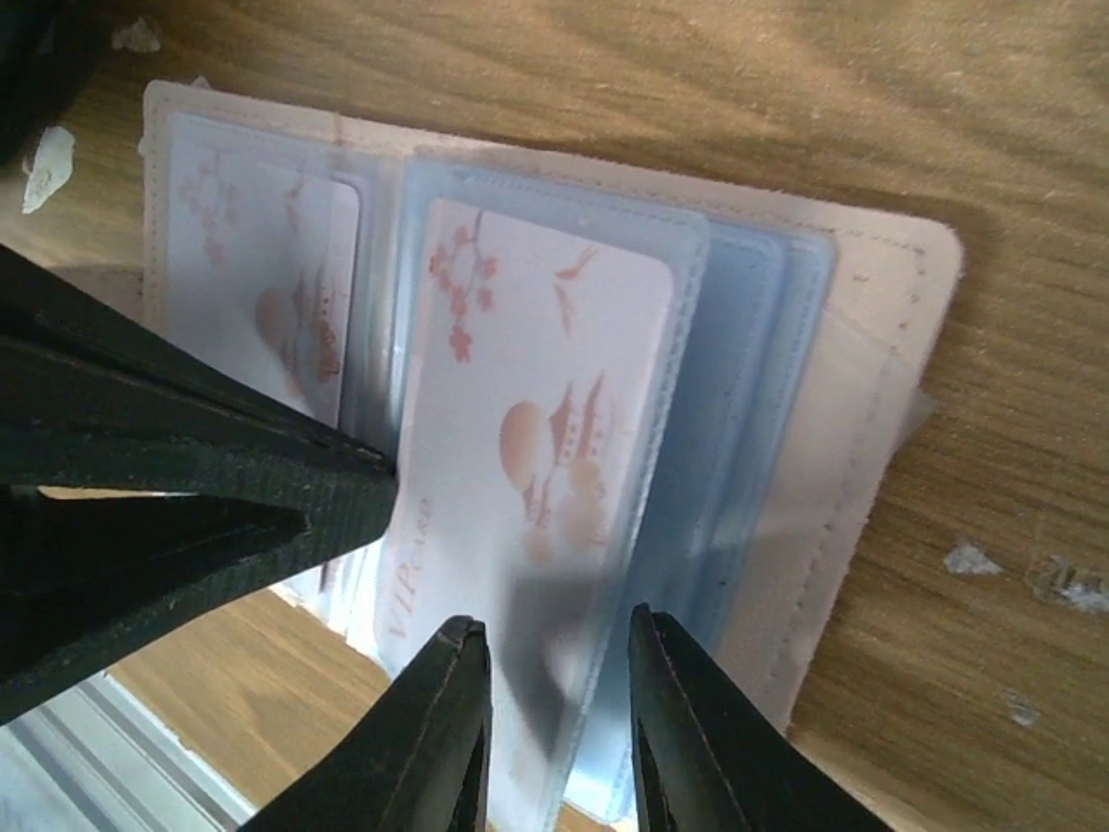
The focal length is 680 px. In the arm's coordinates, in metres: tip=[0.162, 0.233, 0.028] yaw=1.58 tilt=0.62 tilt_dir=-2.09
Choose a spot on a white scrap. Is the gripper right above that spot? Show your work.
White scrap: at (52, 169)
Where the gripper would land: (586, 630)
Gap right in the picture ≈ -0.168 m
Gap up in the picture ≈ 0.088 m
Picture right, in the arm's axes = (cos(yaw), sin(yaw)) = (cos(1.58), sin(1.58)) = (-0.009, 1.000)
Picture up, in the arm's axes = (-sin(yaw), cos(yaw)) = (-1.000, -0.009)
Move = gap right × picture right + gap up × picture up = -0.168 × (-0.009, 1.000) + 0.088 × (-1.000, -0.009) = (-0.086, -0.169) m
Goal = tip + move = (0.162, 0.233) + (-0.086, -0.169) = (0.076, 0.064) m
Distance to move = √((-0.086)² + (-0.169)²) = 0.190 m
Lined up (within 0.02 m)? 0.190 ≥ 0.02, so no
